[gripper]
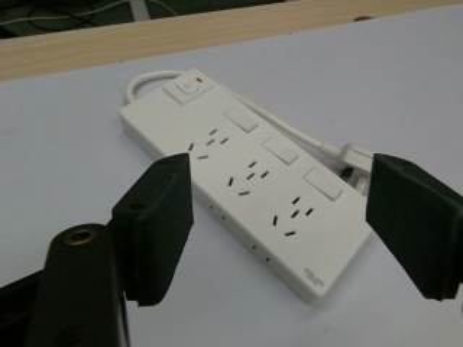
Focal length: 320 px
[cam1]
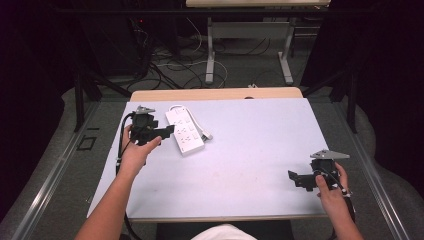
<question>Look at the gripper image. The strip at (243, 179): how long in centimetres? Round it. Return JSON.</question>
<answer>{"answer_cm": 22}</answer>
